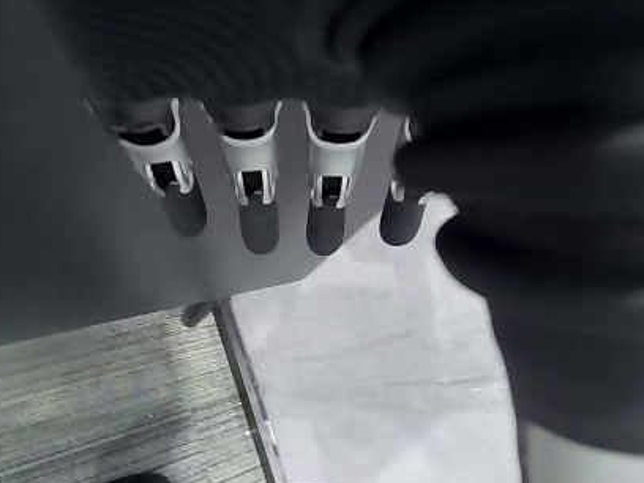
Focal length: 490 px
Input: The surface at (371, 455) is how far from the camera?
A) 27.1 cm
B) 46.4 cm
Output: B) 46.4 cm
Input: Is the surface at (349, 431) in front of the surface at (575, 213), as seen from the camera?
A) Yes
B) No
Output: B) No
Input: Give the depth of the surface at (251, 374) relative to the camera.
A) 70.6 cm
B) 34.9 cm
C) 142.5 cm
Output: A) 70.6 cm
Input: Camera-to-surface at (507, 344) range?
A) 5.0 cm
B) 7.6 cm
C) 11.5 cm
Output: B) 7.6 cm
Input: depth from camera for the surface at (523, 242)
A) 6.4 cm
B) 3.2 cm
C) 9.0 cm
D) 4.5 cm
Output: A) 6.4 cm
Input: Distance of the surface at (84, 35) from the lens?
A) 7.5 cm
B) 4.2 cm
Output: A) 7.5 cm
